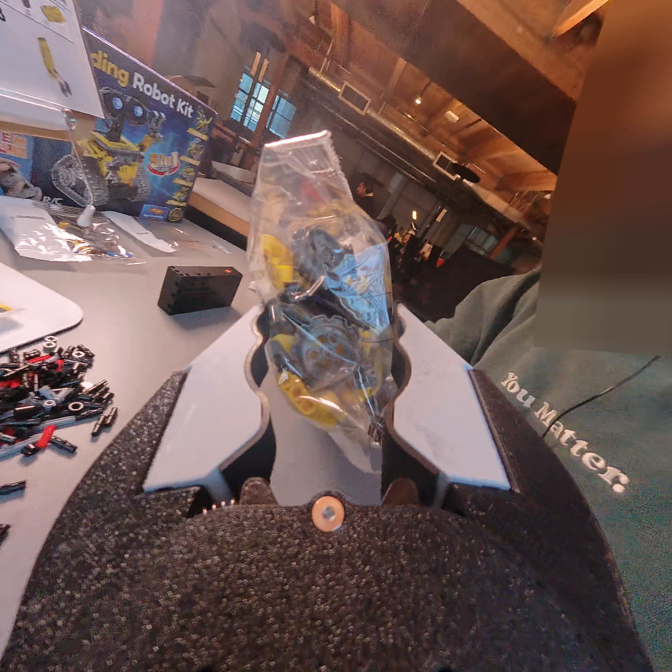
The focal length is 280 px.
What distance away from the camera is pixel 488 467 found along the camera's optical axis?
0.064 m

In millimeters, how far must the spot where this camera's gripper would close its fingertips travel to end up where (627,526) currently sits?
239

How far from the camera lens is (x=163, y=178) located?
1.659 feet

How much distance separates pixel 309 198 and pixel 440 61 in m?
4.450

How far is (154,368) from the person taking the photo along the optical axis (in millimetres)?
275

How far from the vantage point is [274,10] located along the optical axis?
4.451 metres

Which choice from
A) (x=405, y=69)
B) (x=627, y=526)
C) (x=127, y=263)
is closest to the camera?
(x=627, y=526)

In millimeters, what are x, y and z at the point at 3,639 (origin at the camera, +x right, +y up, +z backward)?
(-144, -132, -122)

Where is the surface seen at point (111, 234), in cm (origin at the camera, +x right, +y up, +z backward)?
(-32.0, 14.5, -40.2)

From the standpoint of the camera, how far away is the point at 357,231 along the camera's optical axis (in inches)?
4.45

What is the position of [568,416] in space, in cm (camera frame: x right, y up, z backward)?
(20.1, -6.9, -24.4)

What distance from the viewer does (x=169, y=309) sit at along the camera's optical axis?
0.345m

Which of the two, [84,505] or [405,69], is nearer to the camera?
[84,505]

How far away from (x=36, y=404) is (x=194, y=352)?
0.458ft

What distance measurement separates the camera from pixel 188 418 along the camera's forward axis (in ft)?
0.247

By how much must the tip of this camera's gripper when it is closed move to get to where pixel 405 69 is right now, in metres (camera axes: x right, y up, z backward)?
(1.124, 4.269, -4.385)

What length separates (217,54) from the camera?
413.6cm

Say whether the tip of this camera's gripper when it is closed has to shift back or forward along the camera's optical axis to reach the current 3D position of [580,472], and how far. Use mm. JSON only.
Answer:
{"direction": "forward", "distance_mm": 64}

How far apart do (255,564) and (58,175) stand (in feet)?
1.813

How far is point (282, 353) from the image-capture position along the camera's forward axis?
0.405 ft

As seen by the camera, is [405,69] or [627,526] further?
[405,69]

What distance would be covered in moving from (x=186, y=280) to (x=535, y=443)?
0.362m

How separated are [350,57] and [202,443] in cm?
691.3

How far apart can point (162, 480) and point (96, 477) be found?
0.015 meters

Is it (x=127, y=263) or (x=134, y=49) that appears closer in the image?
(x=127, y=263)

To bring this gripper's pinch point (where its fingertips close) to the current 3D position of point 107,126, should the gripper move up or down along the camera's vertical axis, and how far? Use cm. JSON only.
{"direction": "up", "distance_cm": 27.5}

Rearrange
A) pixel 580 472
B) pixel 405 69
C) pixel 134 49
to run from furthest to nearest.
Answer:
1. pixel 405 69
2. pixel 134 49
3. pixel 580 472
